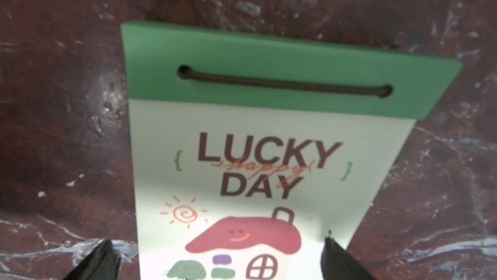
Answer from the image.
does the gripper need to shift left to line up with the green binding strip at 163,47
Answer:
Yes
